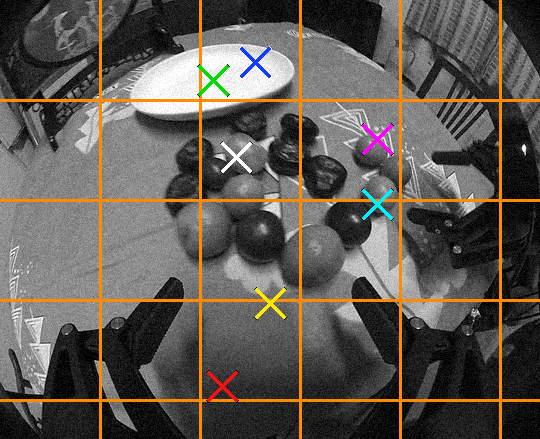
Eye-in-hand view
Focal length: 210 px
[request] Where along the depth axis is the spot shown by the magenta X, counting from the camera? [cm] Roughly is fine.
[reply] 20 centimeters
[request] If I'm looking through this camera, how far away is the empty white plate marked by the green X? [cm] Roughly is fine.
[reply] 27 centimeters
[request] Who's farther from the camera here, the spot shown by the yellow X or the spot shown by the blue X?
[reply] the spot shown by the blue X
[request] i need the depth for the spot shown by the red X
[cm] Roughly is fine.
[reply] 12 centimeters
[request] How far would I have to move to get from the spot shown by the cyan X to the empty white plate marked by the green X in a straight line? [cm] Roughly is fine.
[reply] 30 centimeters
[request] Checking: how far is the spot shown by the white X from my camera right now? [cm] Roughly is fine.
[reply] 18 centimeters
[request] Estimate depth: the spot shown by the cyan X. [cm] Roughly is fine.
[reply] 17 centimeters
